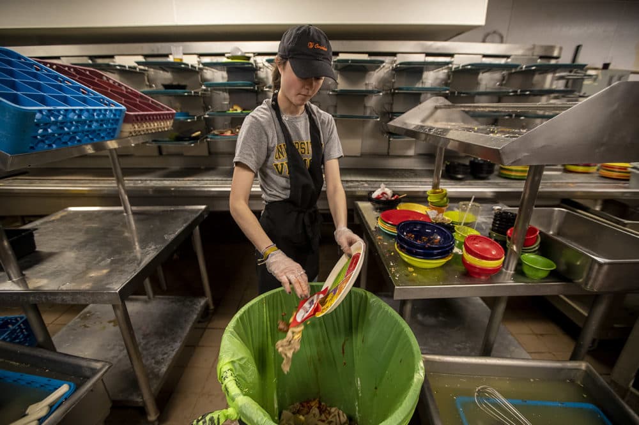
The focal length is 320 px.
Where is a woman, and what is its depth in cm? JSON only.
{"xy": [291, 167], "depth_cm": 115.3}
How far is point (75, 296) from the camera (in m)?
1.050
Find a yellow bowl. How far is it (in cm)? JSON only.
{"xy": [422, 261], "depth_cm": 106.2}
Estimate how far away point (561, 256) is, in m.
1.070
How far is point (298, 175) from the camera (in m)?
1.160
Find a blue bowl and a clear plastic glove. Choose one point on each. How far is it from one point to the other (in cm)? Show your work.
Blue bowl: at (424, 235), depth ≈ 119.2 cm
Clear plastic glove: at (288, 273), depth ≈ 95.1 cm
Offset in the image plane ≈ 48.6 cm
Depth offset = 119.2 − 95.1 = 24.1 cm
Distance = √(offset in the image plane² + depth offset²) = √(48.6² + 24.1²) = 54.2 cm
